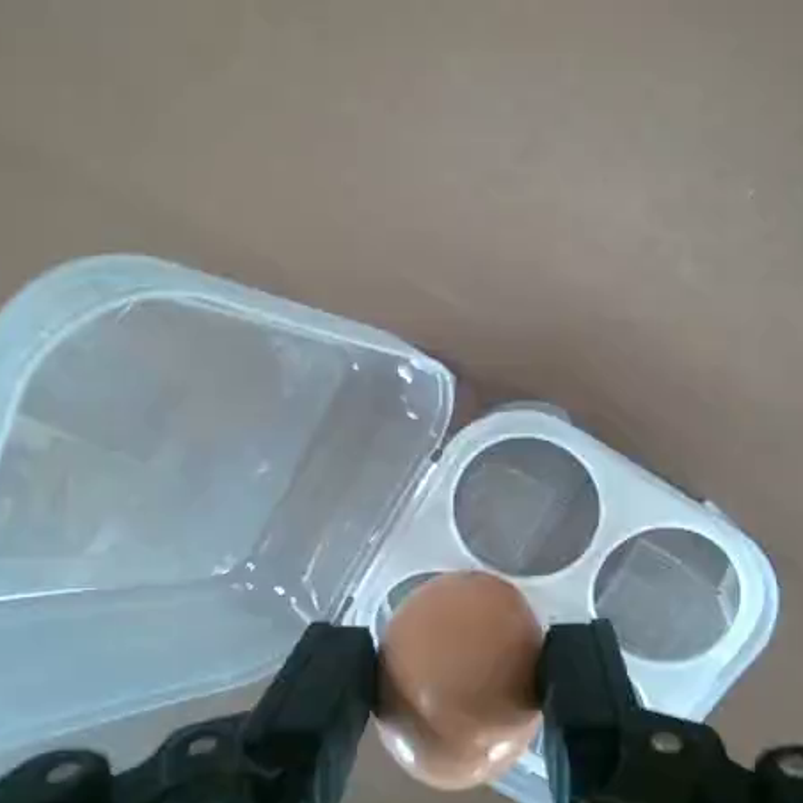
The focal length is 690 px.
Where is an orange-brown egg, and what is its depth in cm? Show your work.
Position in the image: (457, 675)
Edge pixels: (457, 789), (462, 571)
Size in pixels = sqrt((462 - 457)^2 + (789 - 571)^2) = 218 px
True size: about 4.2 cm
Depth = focal length * true size / size in pixels = 690 * 4.2 / 218 = 13.3 cm
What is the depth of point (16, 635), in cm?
13.9
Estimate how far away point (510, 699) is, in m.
0.130
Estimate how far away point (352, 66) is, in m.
0.200
